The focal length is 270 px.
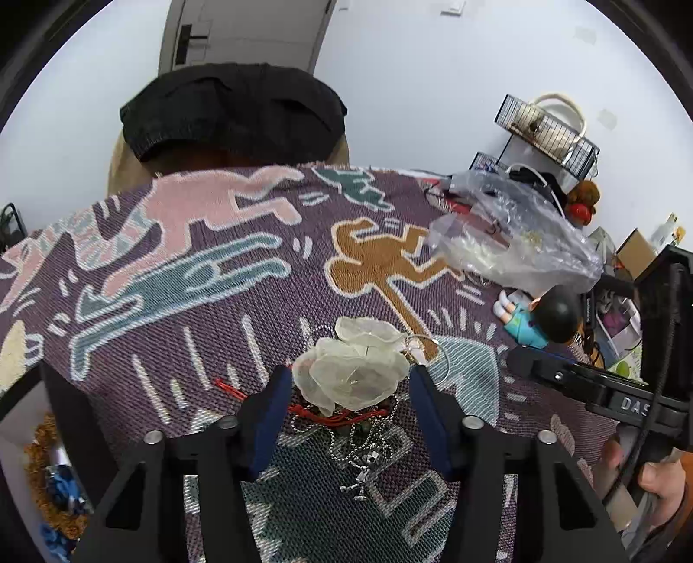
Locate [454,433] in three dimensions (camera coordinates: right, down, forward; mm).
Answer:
(34, 42, 73)

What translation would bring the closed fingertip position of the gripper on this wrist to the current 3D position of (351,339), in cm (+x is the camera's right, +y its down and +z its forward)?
(0.3, -0.7, 6.2)

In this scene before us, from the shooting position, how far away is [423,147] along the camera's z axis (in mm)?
838

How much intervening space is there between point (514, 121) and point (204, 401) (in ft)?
2.620

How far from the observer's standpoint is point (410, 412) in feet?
0.606

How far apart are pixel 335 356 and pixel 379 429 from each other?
58 millimetres

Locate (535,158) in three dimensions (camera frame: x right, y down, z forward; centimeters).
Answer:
(52.5, -40.1, 53.2)

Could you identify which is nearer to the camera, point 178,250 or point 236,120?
point 178,250

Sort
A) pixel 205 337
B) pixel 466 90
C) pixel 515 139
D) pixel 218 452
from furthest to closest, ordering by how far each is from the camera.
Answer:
pixel 466 90 > pixel 515 139 > pixel 205 337 > pixel 218 452

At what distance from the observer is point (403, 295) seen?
0.852ft

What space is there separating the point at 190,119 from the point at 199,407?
0.448 metres

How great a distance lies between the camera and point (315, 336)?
0.205 m

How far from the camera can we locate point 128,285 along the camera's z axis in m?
0.179

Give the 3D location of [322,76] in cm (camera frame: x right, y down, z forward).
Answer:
(-14.7, -125.7, 109.2)

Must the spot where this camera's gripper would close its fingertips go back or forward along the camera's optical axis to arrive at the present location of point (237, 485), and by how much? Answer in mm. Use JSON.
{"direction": "back", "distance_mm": 78}

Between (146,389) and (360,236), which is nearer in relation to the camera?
(146,389)

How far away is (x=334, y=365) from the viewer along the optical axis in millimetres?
168

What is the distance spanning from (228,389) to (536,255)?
0.368m

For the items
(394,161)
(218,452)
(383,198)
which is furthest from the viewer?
(394,161)

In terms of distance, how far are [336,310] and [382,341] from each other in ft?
0.162

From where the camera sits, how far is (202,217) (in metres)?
0.257

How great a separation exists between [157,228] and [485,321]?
1.235 ft

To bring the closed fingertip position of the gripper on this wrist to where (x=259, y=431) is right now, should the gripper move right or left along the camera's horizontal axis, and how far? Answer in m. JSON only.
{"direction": "left", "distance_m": 0.028}

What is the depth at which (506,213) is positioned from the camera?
32.6cm

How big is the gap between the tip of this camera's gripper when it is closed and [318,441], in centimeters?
6.4

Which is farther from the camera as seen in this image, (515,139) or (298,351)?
(515,139)

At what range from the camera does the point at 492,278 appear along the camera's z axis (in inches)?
10.62
